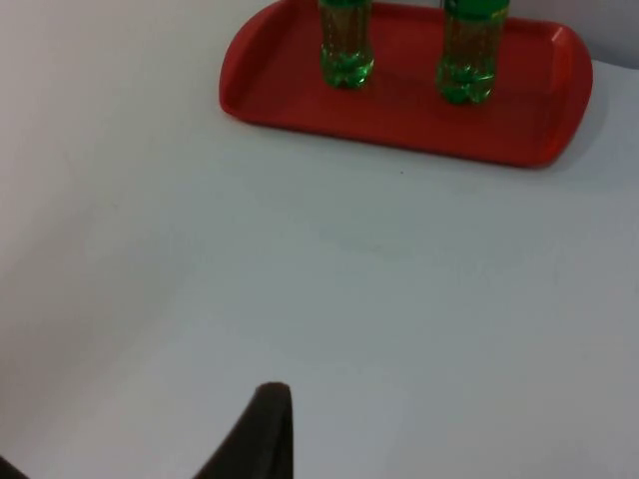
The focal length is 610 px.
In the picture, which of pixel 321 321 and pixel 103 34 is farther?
pixel 103 34

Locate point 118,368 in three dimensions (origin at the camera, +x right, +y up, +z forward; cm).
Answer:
(-15.0, -8.4, 45.8)

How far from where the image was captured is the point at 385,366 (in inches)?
17.64

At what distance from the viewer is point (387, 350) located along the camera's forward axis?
0.46 metres

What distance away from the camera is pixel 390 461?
1.320 ft

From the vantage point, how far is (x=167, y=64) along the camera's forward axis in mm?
729

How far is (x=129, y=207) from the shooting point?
571mm

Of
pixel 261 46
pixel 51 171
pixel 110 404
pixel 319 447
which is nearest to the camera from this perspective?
pixel 319 447

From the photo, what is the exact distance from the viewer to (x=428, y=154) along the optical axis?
1.967 feet

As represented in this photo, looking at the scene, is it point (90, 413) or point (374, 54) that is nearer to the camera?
point (90, 413)

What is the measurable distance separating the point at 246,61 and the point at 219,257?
273 mm

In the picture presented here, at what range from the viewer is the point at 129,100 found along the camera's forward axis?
683 millimetres

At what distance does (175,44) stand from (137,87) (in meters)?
0.09

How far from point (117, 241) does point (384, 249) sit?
0.24 m

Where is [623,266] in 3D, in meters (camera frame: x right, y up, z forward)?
(0.247, -0.008, 0.498)

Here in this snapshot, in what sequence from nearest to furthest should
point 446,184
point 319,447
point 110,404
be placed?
point 319,447
point 110,404
point 446,184

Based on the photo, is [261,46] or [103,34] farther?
[103,34]

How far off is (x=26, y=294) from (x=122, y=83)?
0.30m

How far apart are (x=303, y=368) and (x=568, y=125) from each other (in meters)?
0.35

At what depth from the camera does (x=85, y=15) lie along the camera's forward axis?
0.81 metres

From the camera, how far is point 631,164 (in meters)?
0.58

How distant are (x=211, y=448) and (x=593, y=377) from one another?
272 mm

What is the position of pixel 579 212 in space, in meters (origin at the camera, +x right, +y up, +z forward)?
(0.230, 0.040, 0.539)
